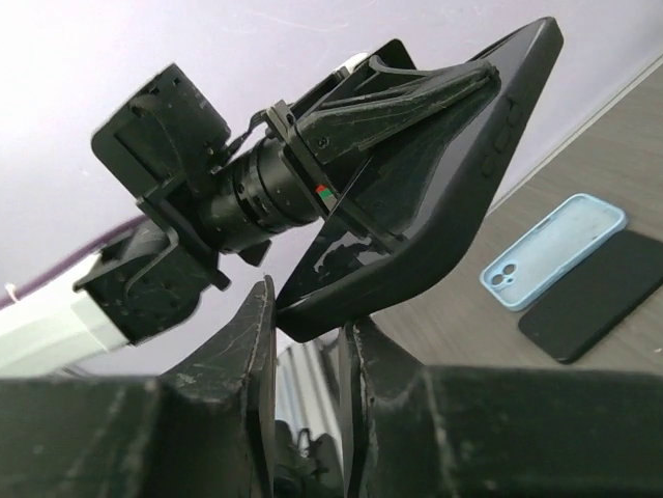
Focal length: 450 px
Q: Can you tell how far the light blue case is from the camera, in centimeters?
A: 48.3
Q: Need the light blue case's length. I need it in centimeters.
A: 15.3
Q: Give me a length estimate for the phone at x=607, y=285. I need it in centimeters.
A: 14.4
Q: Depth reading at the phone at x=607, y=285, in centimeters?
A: 41.3
